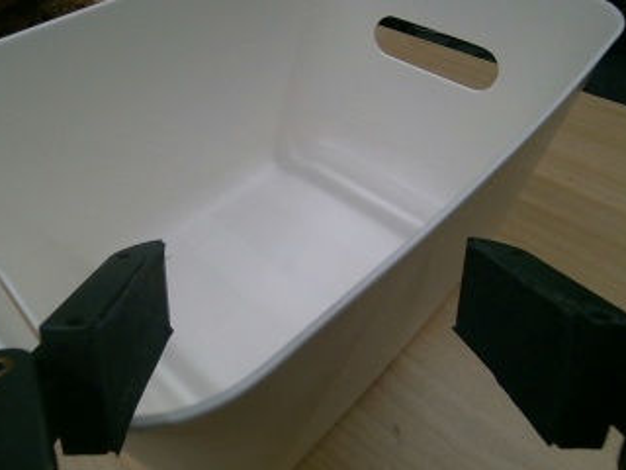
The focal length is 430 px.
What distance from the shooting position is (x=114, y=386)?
0.215 feet

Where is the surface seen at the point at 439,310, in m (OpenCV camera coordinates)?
(0.074, 0.045, 0.260)

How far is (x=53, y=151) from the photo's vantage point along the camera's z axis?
209mm

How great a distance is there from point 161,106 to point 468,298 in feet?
0.707

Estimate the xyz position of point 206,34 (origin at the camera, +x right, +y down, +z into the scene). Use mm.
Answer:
(-64, -121, 250)

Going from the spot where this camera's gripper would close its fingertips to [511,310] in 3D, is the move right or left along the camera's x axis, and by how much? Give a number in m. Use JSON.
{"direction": "right", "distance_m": 0.037}

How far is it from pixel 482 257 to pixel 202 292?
197mm

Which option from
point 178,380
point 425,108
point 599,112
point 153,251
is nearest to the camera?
point 153,251

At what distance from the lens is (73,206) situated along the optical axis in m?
0.227

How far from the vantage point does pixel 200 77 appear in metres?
0.259

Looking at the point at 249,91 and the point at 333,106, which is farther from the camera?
the point at 333,106

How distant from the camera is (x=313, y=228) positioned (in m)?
0.292

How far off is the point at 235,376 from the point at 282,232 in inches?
4.05

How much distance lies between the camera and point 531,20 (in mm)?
235

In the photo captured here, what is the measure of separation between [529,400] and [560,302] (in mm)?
19

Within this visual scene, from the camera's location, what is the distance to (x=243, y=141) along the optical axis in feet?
1.000

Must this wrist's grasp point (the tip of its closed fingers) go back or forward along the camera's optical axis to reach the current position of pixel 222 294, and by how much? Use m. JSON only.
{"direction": "forward", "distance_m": 0.142}

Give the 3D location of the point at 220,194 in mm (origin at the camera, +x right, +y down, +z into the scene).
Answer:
(-67, -29, 301)

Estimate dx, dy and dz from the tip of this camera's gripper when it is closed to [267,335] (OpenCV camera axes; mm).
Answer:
(-26, 51, 128)

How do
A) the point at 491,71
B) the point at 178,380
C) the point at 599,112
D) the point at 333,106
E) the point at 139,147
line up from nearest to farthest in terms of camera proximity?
the point at 178,380, the point at 139,147, the point at 333,106, the point at 599,112, the point at 491,71

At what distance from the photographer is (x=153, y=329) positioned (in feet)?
0.272

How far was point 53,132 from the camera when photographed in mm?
206

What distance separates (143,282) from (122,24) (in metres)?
0.190

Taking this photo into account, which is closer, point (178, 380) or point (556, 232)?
point (178, 380)

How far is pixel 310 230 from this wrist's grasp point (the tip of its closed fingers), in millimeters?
178

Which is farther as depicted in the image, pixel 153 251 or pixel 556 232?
pixel 556 232

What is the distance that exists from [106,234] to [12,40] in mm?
111
